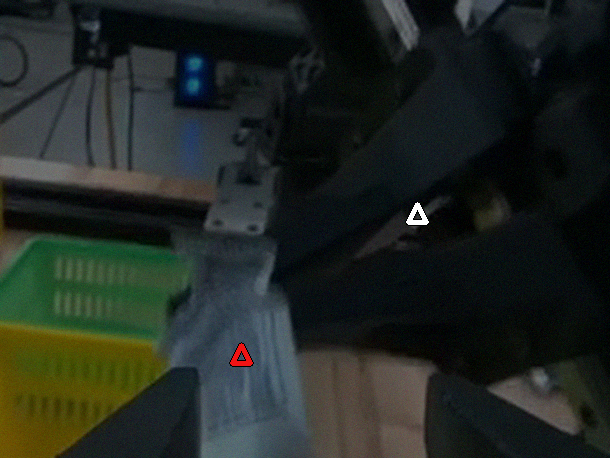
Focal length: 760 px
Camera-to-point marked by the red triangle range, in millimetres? 127 mm
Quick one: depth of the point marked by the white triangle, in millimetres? 174 mm
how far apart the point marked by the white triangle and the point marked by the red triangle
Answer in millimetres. 64 mm
